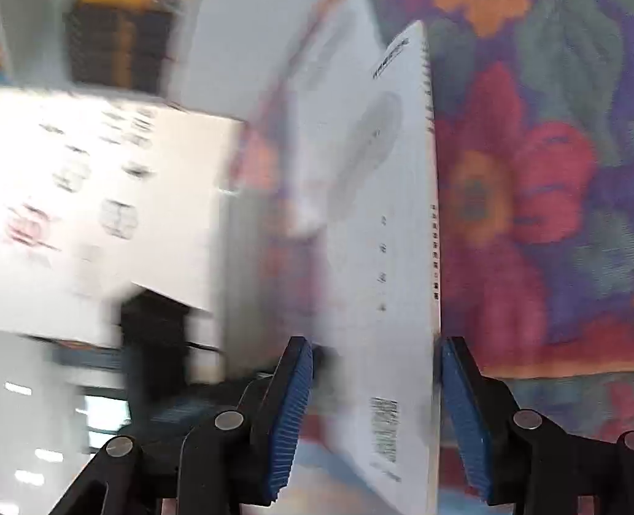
What's the z-distance of the spot at pixel 78,283 from the camera (meters)? Just the number.
1.506
Give me the range from the camera to the spot at pixel 221,429. Answer in meters. Just the number.
0.077
Ranking the spot at pixel 327,461 and the spot at pixel 537,238 by distance from the camera, which comes out farther?
spot at pixel 327,461
Could you work out the distance between the spot at pixel 221,429 and the spot at pixel 295,499 (meters)? Just the number.
0.344
Verify: the spot at pixel 295,499 has smaller depth from the camera than the spot at pixel 139,167. Yes or no?
Yes
In three-dimensional space, how far apart are the spot at pixel 78,283 and the spot at pixel 139,167 (meters)? Just the number.
0.647
